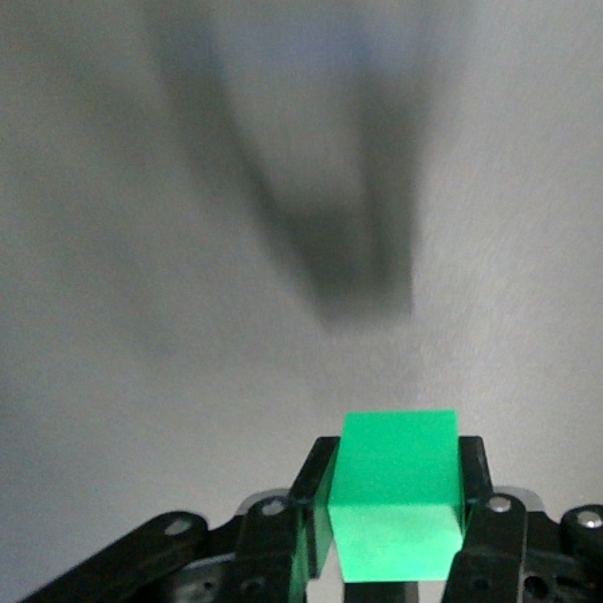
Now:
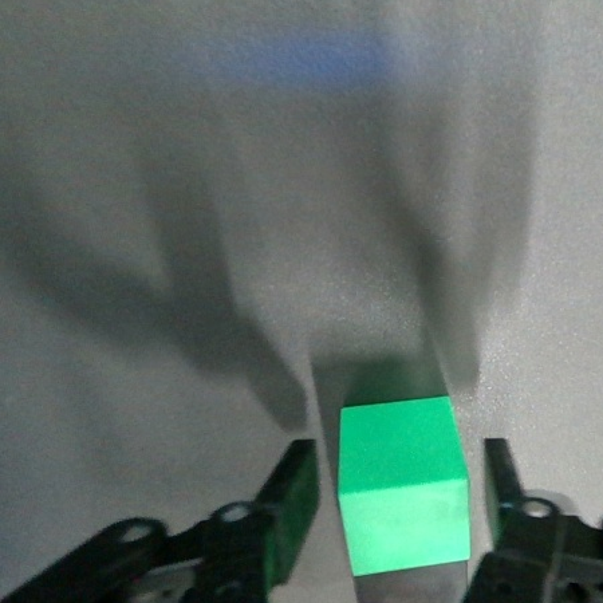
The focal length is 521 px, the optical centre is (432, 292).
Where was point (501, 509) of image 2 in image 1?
on the gripper
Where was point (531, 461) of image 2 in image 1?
[425, 585]
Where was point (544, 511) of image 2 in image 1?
on the gripper
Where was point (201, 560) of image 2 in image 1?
on the gripper
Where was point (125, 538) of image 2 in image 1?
on the gripper
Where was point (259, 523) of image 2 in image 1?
on the gripper
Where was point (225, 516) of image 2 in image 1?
on the gripper
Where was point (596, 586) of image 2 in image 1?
on the gripper
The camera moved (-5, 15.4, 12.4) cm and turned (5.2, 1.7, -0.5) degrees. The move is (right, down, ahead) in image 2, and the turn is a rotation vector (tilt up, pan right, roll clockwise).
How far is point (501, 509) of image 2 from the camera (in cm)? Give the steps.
In image 1: it moves with the camera, so can't triangulate
Estimated depth ~ 12.0 cm
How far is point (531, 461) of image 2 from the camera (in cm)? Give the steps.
In image 1: (425, 585)
Lens distortion: small
Without the rotation = (425, 585) rotated by (-5.2, -1.7, 0.5) degrees = (406, 651)
Shift in y = 651 - 461 = 190 px
Pixels from centre = 651 - 292 = 359 px
Depth = (focal length * move down - pixels from centre * move ahead) / shift = (521 * 15.4 - 359 * 12.4) / 190 = (8023.4 - 4451.6) / 190 = 3571.8 / 190 = 18.8 cm
